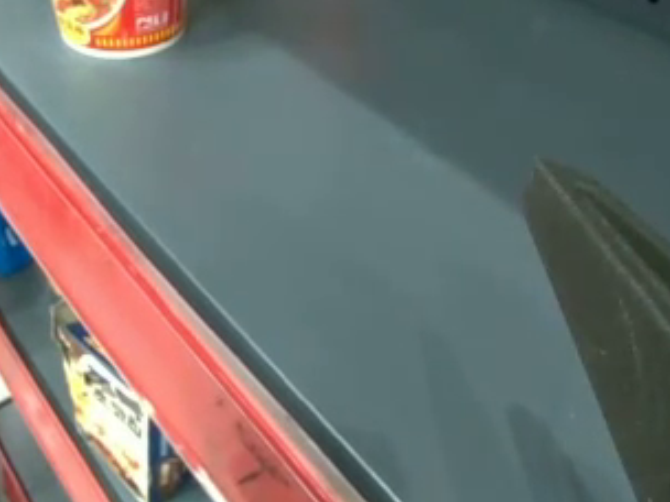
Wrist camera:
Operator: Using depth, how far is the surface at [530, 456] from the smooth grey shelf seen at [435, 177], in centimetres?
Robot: Close to 13 centimetres.
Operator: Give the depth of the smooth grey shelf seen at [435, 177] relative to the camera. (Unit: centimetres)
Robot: Depth: 32 centimetres.
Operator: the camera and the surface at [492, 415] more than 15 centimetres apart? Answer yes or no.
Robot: yes
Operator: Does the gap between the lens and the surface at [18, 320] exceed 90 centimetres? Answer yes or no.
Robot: no
